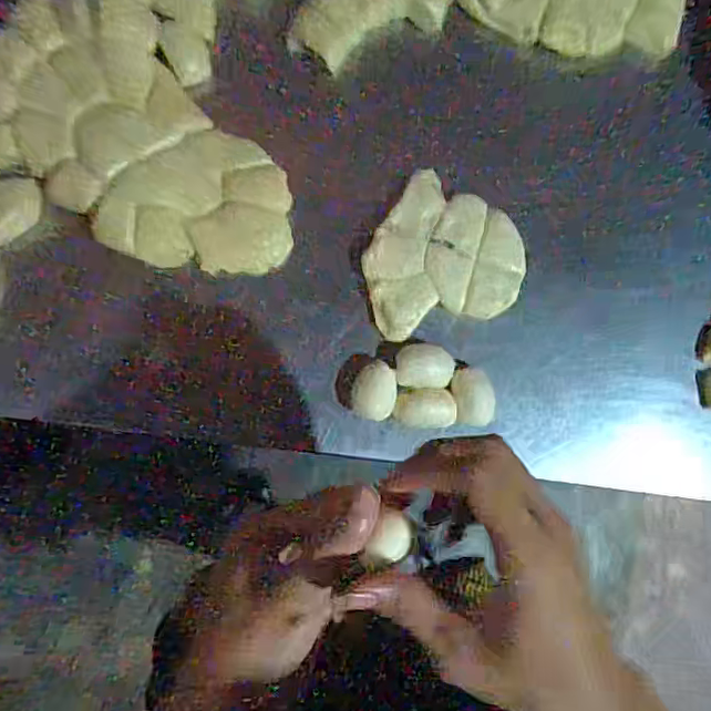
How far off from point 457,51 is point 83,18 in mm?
283

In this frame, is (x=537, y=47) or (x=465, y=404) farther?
(x=537, y=47)

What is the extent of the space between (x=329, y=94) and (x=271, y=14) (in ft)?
0.237

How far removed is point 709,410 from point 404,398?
0.269 meters

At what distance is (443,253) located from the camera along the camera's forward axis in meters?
0.496

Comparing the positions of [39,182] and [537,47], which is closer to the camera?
[39,182]

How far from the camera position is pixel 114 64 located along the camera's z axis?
49.3 cm

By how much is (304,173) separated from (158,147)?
0.107 meters

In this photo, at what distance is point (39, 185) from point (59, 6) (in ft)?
0.436

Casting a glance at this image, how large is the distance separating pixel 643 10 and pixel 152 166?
0.428 metres

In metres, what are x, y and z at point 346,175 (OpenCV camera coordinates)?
(-0.006, -0.141, 0.512)

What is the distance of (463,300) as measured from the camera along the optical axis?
0.495 m

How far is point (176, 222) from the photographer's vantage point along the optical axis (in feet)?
1.596

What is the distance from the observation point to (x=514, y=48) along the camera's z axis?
531 millimetres

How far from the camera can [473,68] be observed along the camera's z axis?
1.734ft

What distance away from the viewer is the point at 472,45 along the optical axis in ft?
1.735

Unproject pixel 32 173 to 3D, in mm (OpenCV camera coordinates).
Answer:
(-228, -128, 477)

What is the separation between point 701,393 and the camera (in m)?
0.519

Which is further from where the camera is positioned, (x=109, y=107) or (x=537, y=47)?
(x=537, y=47)

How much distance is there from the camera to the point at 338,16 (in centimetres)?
52.2

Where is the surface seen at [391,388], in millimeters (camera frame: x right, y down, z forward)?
(28, 26, 477)
